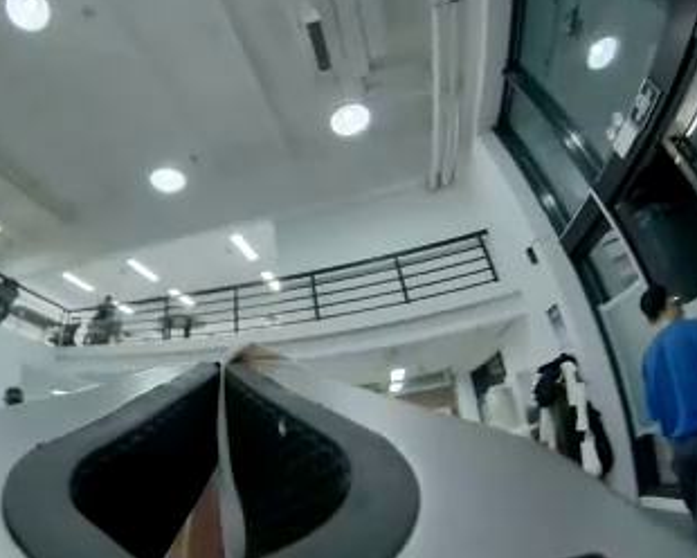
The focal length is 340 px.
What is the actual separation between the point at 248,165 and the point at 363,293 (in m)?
3.020

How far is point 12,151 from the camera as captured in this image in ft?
12.552

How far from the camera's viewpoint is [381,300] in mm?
5116

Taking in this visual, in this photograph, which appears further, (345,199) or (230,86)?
(345,199)

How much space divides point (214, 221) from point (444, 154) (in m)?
3.955

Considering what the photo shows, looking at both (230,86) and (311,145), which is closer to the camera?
(230,86)

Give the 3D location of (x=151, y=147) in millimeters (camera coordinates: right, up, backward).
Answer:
(-3261, 2193, -4767)

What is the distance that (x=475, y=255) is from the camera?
517.4 centimetres

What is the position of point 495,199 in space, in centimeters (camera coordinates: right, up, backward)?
(197.6, 96.7, -455.1)

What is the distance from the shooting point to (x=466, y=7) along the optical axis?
306.0 cm

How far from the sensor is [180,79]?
152.72 inches

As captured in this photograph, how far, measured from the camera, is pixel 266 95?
14.835 ft

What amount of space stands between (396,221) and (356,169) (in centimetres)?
112.4

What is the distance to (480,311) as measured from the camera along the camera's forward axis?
4.666 meters

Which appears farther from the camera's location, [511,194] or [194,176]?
[194,176]

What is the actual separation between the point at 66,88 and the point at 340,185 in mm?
4791

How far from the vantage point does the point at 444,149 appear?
16.108 ft

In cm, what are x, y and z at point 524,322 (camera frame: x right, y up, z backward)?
(231.4, -61.9, -463.0)

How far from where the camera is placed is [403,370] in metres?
6.368

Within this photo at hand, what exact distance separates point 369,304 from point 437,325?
3.188 feet

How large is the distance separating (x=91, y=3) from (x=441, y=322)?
20.335 ft
